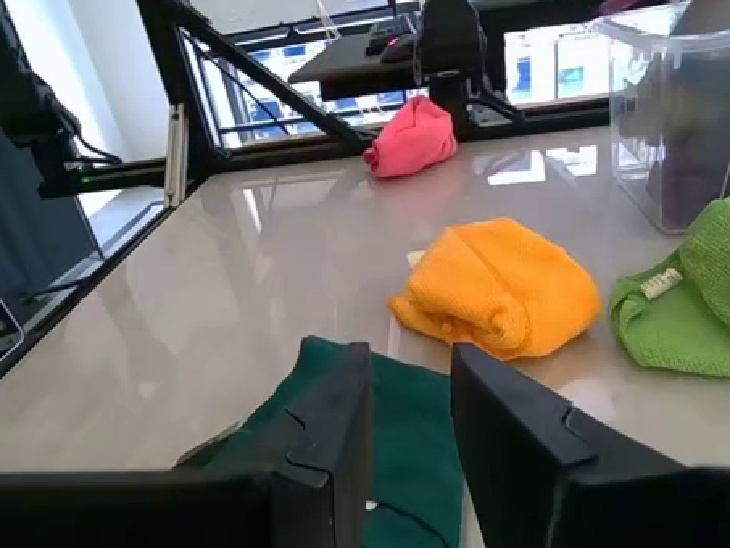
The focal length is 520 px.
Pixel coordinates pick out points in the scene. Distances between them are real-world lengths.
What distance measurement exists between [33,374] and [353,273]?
0.874ft

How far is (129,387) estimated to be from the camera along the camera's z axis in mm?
366

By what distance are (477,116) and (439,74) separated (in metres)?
0.101

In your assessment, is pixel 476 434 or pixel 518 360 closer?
pixel 476 434

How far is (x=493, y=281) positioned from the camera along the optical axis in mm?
319

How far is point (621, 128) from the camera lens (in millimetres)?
469

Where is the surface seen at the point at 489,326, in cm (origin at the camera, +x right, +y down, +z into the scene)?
(7.1, 3.0, 30.2)

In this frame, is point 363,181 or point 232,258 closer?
point 232,258

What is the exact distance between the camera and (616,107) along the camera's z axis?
1.543 feet

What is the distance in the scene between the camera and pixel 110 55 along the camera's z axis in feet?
10.492

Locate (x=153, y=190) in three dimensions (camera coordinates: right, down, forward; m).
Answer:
(-0.318, -0.125, 0.784)

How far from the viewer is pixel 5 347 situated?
41.3 cm

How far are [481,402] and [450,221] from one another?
1.466 feet

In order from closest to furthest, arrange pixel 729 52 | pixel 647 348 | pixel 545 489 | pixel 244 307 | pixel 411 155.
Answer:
pixel 545 489 < pixel 647 348 < pixel 729 52 < pixel 244 307 < pixel 411 155

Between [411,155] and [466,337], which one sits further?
[411,155]

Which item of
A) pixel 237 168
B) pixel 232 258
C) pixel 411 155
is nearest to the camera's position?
pixel 232 258

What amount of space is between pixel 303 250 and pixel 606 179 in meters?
0.323

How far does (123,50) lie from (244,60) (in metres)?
2.986

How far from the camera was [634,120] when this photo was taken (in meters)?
0.426

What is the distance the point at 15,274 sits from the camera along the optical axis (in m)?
2.318

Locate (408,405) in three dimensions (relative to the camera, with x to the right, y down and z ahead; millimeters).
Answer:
(23, 68, 271)

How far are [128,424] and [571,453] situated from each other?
331 mm

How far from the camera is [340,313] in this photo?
407 mm
